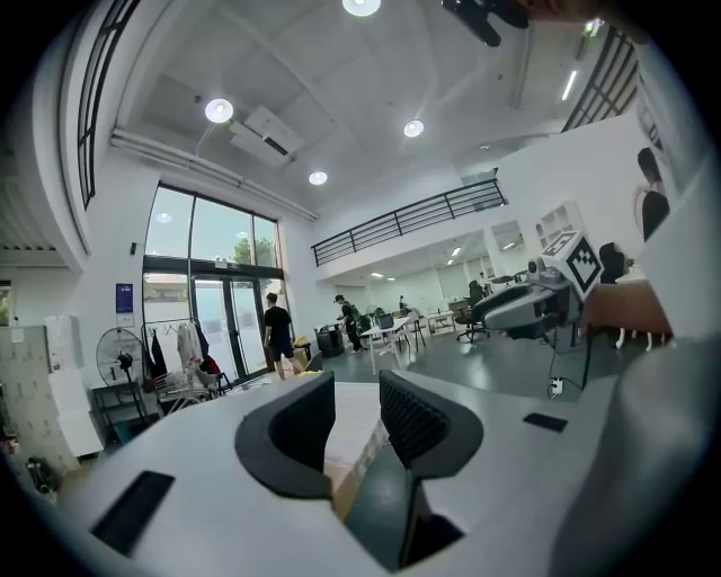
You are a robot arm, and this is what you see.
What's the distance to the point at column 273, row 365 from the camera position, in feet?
13 feet.
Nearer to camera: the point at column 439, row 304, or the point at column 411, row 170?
The point at column 411, row 170.
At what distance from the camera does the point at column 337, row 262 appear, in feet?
18 feet.
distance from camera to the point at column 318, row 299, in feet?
19 feet.
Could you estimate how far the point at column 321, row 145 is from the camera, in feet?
12 feet.
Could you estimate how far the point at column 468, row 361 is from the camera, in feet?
7 feet.
